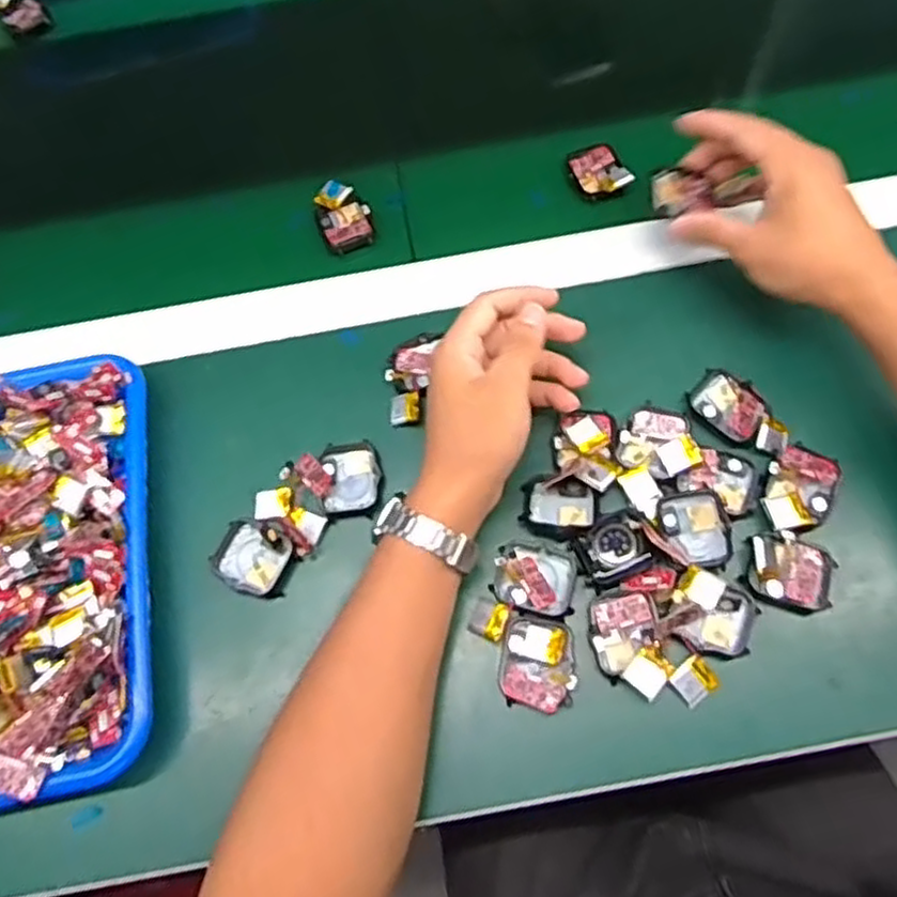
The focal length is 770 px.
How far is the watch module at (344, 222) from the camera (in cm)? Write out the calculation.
Edge pixels: (339, 180), (339, 255)
Actual size ~ 5.5 cm
Size in pixels = 255 - 180 = 75 px
Distance from the camera = focal length * actual size / size in pixels = 770 * 5.5 / 75 = 56.5 cm
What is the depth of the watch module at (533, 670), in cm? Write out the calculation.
Edge pixels: (537, 617), (538, 712)
Actual size ~ 5.2 cm
Size in pixels = sqrt((538 - 537)**2 + (712 - 617)**2) = 95 px
Distance from the camera = focal length * actual size / size in pixels = 770 * 5.2 / 95 = 42.1 cm
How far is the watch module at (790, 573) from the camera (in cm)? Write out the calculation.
Edge pixels: (745, 573), (833, 573)
Actual size ~ 4.9 cm
Size in pixels = 833 - 745 = 88 px
Distance from the camera = focal length * actual size / size in pixels = 770 * 4.9 / 88 = 42.9 cm
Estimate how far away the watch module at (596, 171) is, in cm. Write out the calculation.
Edge pixels: (580, 150), (616, 195)
Actual size ~ 4.3 cm
Size in pixels = sqrt((616 - 580)**2 + (195 - 150)**2) = 58 px
Distance from the camera = focal length * actual size / size in pixels = 770 * 4.3 / 58 = 57.1 cm
